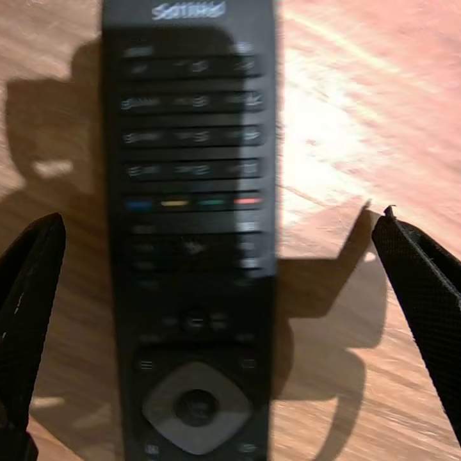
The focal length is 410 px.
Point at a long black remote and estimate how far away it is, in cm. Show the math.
Pixel: (190, 53)
Opposite edges: (109, 230), (274, 230)
Apparent size = 274 - 109 = 165 px
Real size ≈ 4.5 cm
Depth = focal length * real size / apparent size = 410 * 4.5 / 165 = 11.2 cm
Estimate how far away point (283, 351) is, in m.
0.138
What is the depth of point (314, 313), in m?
0.134
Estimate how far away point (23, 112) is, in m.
0.123
